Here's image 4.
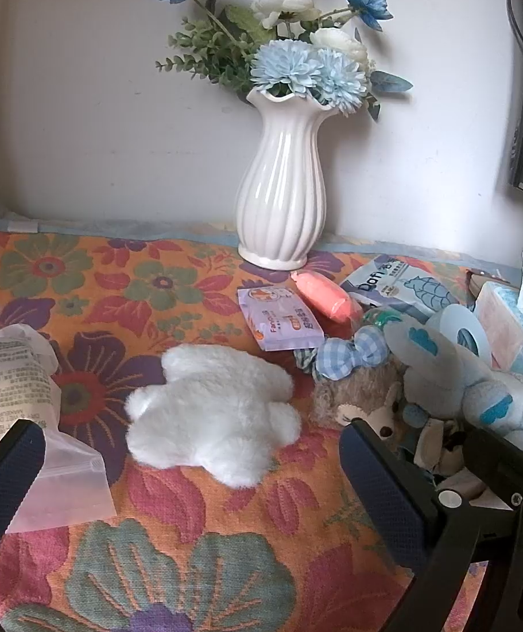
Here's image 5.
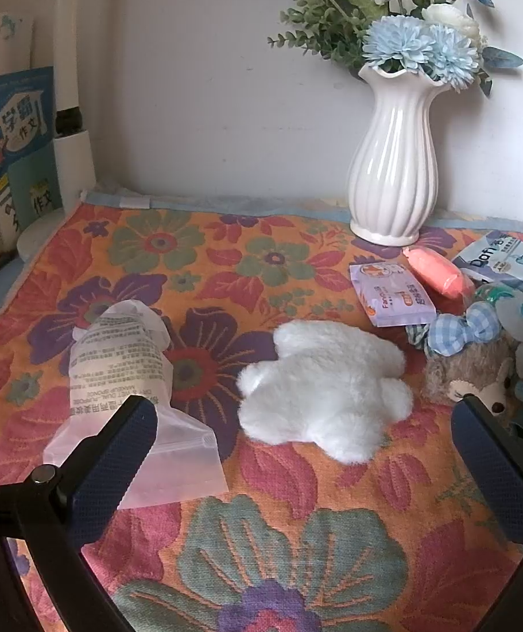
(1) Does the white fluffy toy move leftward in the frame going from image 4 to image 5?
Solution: No
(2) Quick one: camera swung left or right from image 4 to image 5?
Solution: Left
